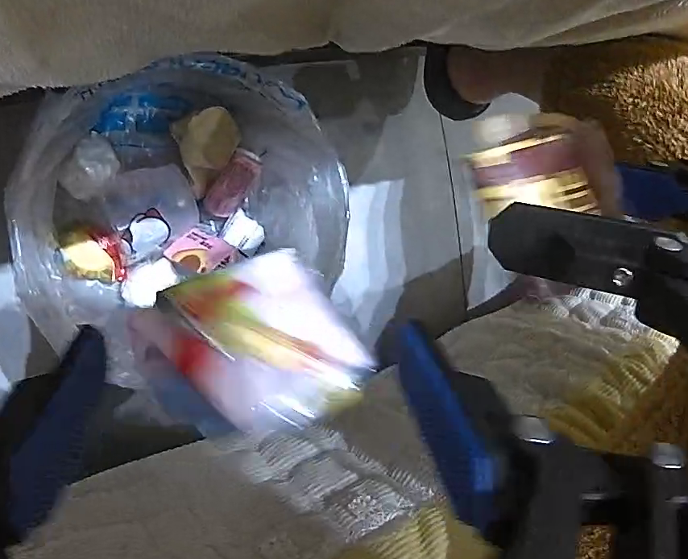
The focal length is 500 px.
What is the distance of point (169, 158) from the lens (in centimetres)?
43.1

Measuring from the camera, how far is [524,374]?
16.31 inches

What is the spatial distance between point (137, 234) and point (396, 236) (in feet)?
1.065

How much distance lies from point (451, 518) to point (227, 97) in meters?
0.346

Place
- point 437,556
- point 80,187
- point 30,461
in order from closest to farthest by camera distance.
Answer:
point 30,461
point 437,556
point 80,187

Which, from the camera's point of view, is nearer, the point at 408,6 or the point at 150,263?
the point at 408,6

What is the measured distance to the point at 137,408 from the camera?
466 millimetres

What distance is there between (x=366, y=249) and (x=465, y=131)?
220mm

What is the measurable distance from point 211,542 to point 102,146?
339 millimetres

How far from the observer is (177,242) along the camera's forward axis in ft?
1.361

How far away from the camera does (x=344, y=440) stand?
381 millimetres

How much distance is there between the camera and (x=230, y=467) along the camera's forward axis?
35.8 cm

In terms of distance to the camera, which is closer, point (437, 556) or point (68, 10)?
point (68, 10)

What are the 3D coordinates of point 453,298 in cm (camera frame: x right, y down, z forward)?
(14.9, 2.8, 67.1)

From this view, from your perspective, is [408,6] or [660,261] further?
[408,6]

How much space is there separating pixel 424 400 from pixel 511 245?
0.048 metres

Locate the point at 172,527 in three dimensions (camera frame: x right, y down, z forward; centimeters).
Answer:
(-10.4, 16.8, 28.6)

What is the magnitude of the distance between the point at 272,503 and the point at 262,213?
263 millimetres

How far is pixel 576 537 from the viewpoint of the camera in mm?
63

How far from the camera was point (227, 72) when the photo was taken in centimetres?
33.1

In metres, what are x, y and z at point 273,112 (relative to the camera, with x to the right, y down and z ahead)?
(-0.052, -0.127, 0.362)

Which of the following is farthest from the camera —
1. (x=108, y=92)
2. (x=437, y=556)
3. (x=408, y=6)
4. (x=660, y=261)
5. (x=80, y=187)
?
(x=80, y=187)

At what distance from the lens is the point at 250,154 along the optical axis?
0.426 metres
